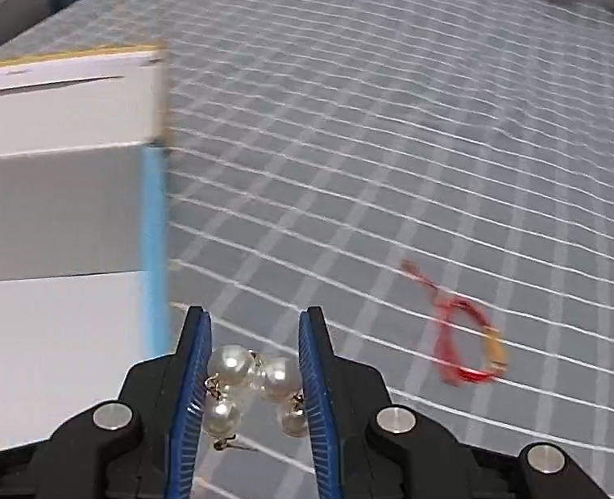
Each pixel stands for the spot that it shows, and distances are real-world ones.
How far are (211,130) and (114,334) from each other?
29.5 cm

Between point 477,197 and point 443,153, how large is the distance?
0.082 metres

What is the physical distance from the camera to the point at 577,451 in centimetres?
29.2

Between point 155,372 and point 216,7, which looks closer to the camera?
point 155,372

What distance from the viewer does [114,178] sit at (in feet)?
1.010

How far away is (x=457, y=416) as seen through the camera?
314 mm

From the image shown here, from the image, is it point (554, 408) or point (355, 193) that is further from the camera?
point (355, 193)

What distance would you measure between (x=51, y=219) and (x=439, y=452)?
32.3 centimetres

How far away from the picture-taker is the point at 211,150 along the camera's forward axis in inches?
20.50

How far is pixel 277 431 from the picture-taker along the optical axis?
11.82 inches

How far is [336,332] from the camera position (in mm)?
358

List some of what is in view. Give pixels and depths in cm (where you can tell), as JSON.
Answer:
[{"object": "grey checked bedspread", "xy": [408, 127], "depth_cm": 58.7}, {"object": "red cord bracelet", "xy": [464, 351]}]

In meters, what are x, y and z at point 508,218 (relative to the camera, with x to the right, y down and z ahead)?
(0.206, -0.028, 0.476)

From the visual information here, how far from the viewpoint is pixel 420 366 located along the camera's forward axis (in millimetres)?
342

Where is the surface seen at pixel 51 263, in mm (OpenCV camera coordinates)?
(-196, 14, 349)

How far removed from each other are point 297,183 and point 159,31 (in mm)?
466

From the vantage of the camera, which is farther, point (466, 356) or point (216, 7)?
point (216, 7)

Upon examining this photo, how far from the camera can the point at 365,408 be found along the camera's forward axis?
0.087 metres
